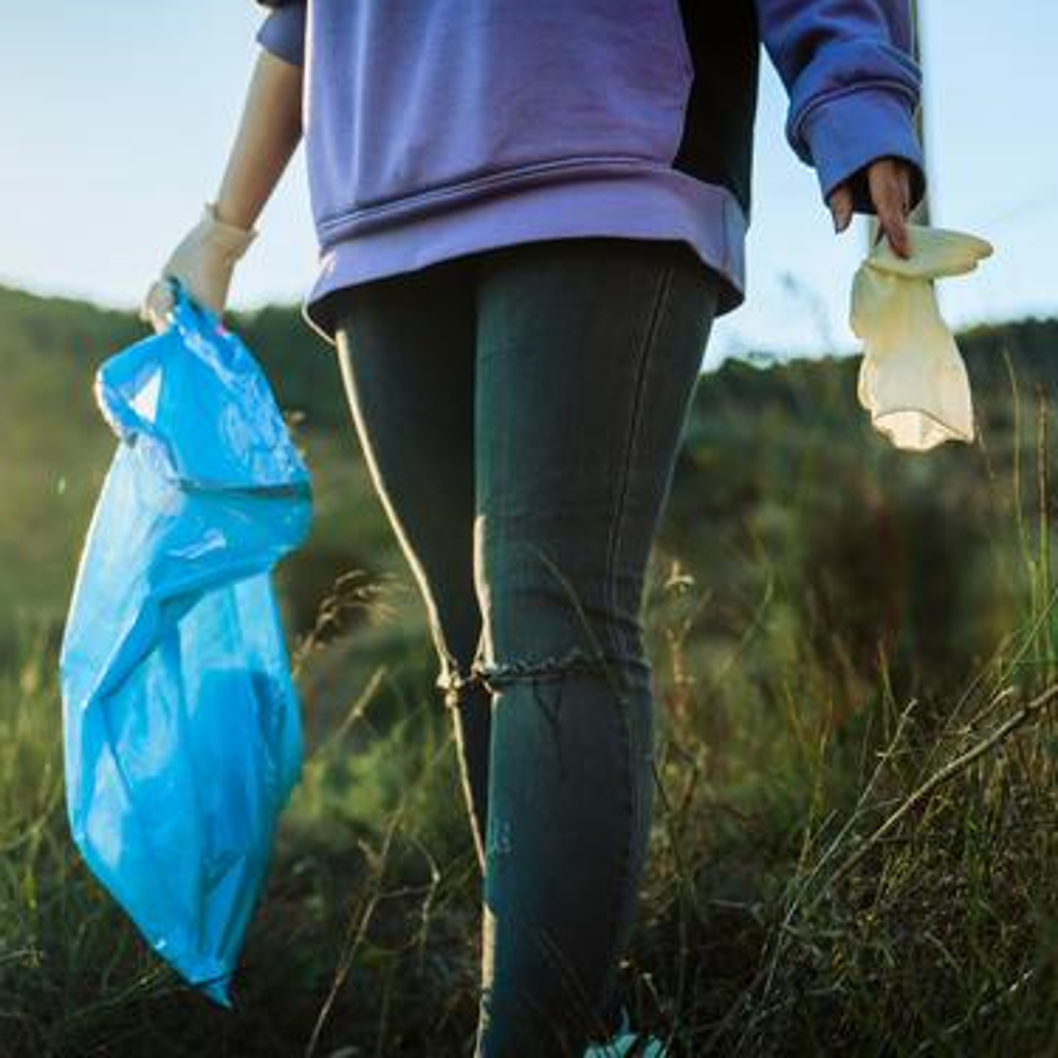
Report the depth value at the white latex glove at pixel <912, 339>.
6.4 feet.
Report the depth value at the hoodie cuff at pixel <861, 142>.
6.2 feet.
Report the depth value at the hoodie hem.
6.3 feet.
Report the depth value at the point at <365, 119>.
6.9 feet.
Report the depth value at the point at <100, 585>.
8.1 feet.
Report the depth value at the point at <613, 622>.
6.4 feet.
how far away is the point at <97, 780> from the camera in this shot
8.0 feet.
Let me check the distance from the point at <97, 780> to the hoodie hem at pixel <545, 221>.
2.9 feet.
